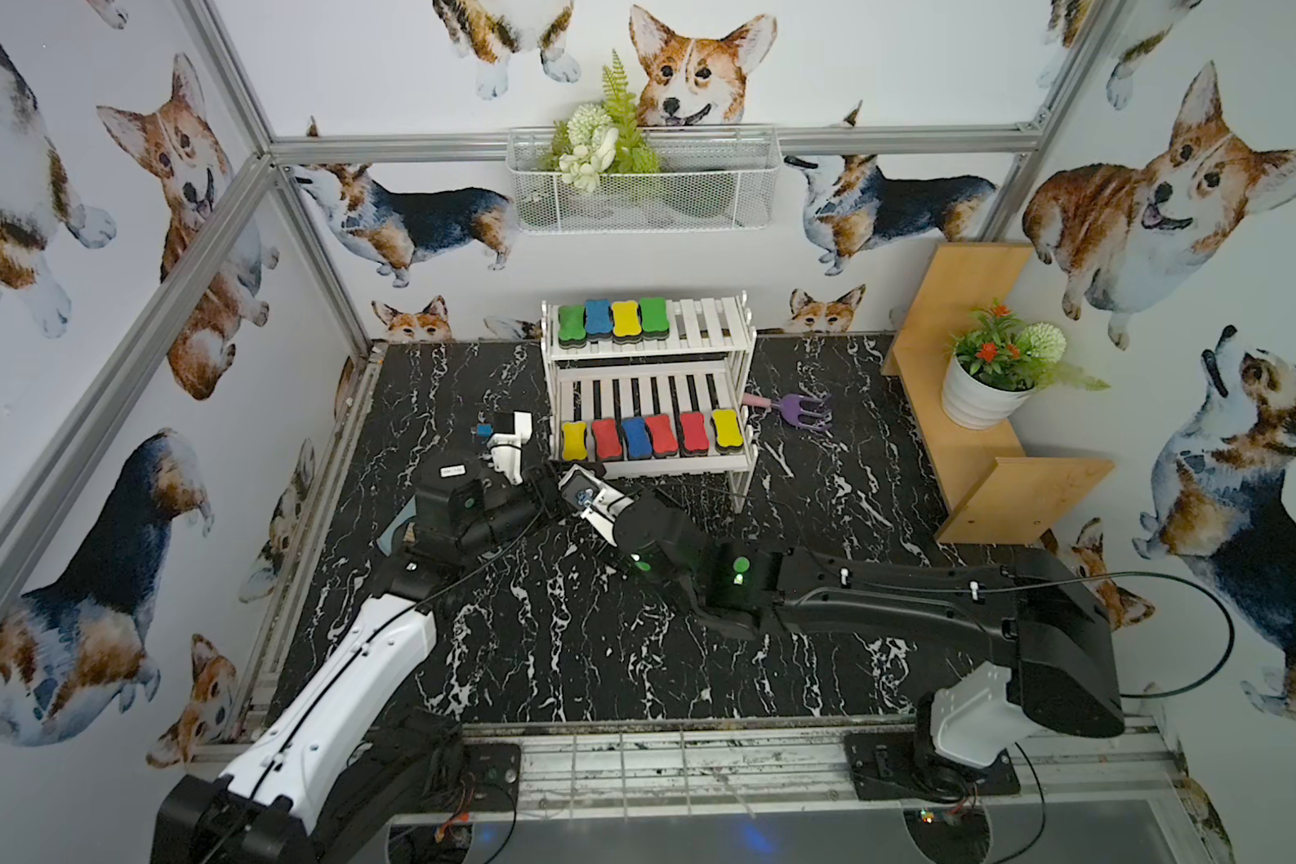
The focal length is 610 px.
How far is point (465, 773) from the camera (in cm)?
74.6
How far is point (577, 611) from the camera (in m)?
0.892
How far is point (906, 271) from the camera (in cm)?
118.3
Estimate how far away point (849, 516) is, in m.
0.986
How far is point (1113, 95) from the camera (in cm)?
84.1
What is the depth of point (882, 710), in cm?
80.5
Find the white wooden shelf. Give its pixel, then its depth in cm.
(706, 349), 84.9 cm
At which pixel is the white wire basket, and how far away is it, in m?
(701, 167), 0.955 m
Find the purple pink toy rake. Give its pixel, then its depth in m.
(794, 406), 1.131 m
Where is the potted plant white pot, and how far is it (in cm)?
(998, 361), 90.2 cm
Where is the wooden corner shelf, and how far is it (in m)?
(991, 492), 0.831 m
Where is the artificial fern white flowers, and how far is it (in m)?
(594, 142), 0.803 m
